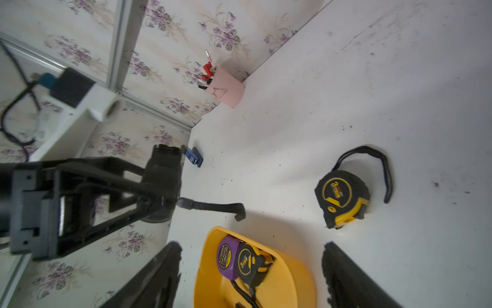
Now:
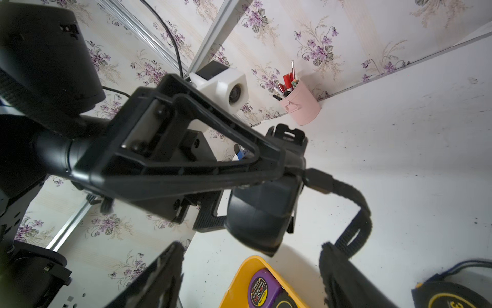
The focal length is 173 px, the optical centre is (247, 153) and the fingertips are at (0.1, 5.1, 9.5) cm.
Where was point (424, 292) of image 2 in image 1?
[320, 186]
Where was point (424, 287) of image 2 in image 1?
[320, 183]
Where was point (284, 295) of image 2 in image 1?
[242, 245]
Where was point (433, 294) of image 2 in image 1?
[324, 184]
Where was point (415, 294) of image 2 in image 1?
[316, 190]
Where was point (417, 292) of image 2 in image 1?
[317, 189]
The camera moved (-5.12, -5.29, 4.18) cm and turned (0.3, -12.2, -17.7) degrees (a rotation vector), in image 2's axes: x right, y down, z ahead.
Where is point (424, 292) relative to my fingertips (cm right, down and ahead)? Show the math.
Match in image 1: (320, 186)
Lens distortion: small
With the camera's turn undone = (320, 186) rotated by (-0.3, 12.2, 17.7) degrees = (352, 220)
Disparity in x = 352 − 424 = -72 px
Pixels from centre = 352 − 247 = 105 px
Depth = (focal length × move right − pixels from centre × move ahead) ÷ disparity = (173 × (-5.12) − 105 × 4.18) ÷ (-72) = (-885.76 − 438.9) ÷ (-72) = -1324.66 ÷ (-72) = 18.4 cm
Right of the camera ≈ 18.9 cm
Down from the camera ≈ 13.9 cm
From the fingertips = (right, down, depth) − fingertips = (18.9, 13.9, 18.4) − (0.1, 5.1, 9.5) = (18.8, 8.8, 8.9) cm
Between the fingers? no
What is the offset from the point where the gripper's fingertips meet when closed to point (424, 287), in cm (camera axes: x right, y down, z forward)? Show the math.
Match in image 1: (320, 183)
Lens distortion: small
With the camera's turn undone = (320, 183) rotated by (-0.3, 12.2, 17.7) degrees = (353, 217)
Disparity in x = 353 − 424 = -71 px
Pixels from centre = 353 − 247 = 106 px
Depth = (focal length × move right − pixels from centre × move ahead) ÷ disparity = (173 × (-5.12) − 106 × 4.18) ÷ (-71) = (-885.76 − 443.08) ÷ (-71) = -1328.84 ÷ (-71) = 18.7 cm
Right of the camera ≈ 19.2 cm
Down from the camera ≈ 13.6 cm
From the fingertips = (right, down, depth) − fingertips = (19.2, 13.6, 18.7) − (0.1, 5.1, 9.5) = (19.1, 8.5, 9.2) cm
Between the fingers? no
